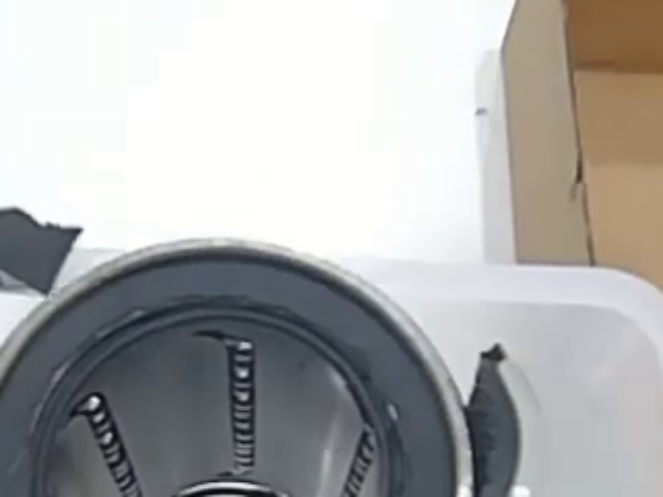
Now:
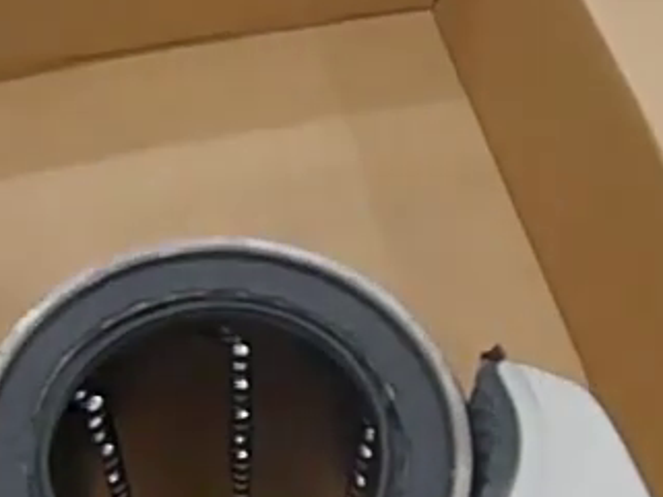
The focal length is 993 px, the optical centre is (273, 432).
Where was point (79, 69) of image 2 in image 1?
out of view
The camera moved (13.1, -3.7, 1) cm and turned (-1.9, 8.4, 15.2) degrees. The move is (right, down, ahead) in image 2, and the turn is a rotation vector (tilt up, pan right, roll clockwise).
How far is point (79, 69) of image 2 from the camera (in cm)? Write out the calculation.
In image 1: out of view, so can't triangulate
Estimated depth ≈ 31.9 cm
